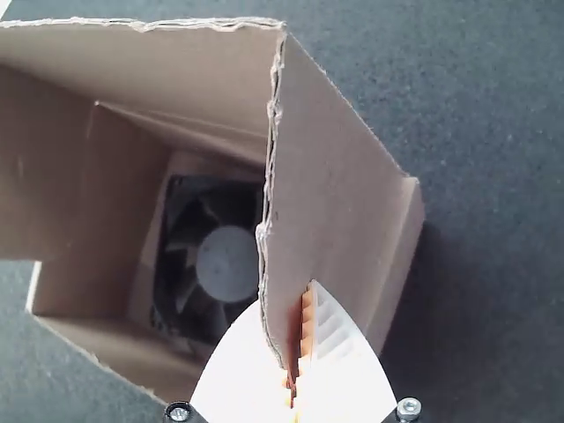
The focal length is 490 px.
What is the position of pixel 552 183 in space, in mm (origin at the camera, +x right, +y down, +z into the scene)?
(150, -22, 238)

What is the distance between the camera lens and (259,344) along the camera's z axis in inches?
4.81

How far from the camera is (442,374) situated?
0.790 feet

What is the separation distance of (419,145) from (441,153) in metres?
0.014

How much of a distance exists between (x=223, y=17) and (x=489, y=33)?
19.1cm

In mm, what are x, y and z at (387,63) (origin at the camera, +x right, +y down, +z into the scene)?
(61, -98, 282)

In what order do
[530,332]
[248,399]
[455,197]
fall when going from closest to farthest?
[248,399] < [530,332] < [455,197]

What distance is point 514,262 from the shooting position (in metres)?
0.239

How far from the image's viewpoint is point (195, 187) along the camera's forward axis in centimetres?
27.4

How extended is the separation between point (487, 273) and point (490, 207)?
0.037 metres

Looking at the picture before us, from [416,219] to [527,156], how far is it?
83mm

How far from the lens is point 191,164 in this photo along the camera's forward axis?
305 millimetres

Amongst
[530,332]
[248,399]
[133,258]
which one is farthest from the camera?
[133,258]

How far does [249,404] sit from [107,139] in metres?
0.204

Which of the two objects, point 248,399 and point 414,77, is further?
point 414,77

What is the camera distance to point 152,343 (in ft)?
0.896

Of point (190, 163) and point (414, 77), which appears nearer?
point (414, 77)

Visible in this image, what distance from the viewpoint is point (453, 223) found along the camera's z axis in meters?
0.254

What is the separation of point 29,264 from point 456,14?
37.8cm

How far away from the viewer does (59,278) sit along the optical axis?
251 millimetres

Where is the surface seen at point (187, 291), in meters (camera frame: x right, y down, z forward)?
(-0.058, 0.039, 0.270)

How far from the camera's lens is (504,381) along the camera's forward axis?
22.8 cm

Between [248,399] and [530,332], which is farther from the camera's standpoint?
[530,332]
